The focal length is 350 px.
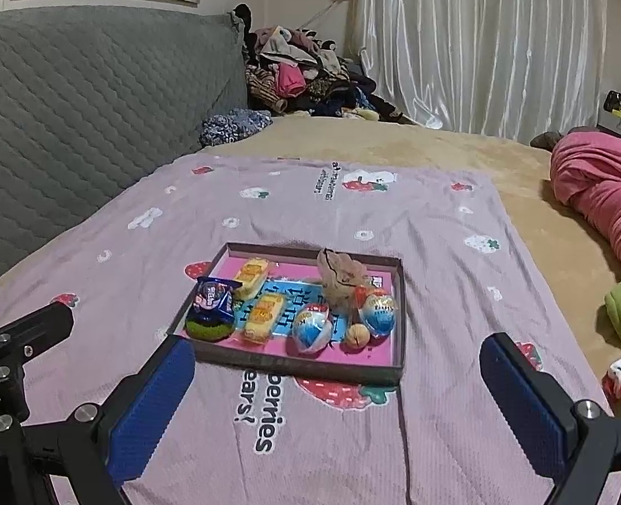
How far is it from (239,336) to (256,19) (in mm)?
2614

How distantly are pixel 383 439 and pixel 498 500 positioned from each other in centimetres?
13.9

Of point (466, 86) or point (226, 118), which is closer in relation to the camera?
point (226, 118)

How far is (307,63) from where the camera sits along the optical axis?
1.837 meters

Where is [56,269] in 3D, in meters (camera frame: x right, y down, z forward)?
(-0.500, 0.040, 0.543)

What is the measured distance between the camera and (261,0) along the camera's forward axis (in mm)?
2216

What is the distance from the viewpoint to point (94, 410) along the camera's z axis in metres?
0.068

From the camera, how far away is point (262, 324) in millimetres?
440

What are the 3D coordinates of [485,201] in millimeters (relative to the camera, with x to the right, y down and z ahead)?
(441, -127, 791)

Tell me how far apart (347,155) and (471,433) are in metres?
0.972

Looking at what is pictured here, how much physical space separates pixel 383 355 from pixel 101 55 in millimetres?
1068

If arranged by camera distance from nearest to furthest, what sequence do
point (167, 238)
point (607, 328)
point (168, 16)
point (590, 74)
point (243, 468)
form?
point (243, 468) < point (607, 328) < point (167, 238) < point (168, 16) < point (590, 74)

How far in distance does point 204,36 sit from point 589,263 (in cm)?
166.9

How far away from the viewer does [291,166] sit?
0.984m

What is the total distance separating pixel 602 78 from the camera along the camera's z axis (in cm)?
189.4

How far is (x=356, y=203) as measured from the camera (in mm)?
768

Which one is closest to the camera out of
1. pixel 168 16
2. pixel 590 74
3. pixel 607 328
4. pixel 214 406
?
pixel 214 406

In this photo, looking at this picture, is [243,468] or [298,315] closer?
[243,468]

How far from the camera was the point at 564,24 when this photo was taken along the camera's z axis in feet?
5.790

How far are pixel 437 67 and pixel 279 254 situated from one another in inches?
91.22

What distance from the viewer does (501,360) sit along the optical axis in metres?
0.090

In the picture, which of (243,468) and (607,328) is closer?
(243,468)

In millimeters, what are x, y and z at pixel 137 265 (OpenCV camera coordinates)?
(-320, 26, 585)
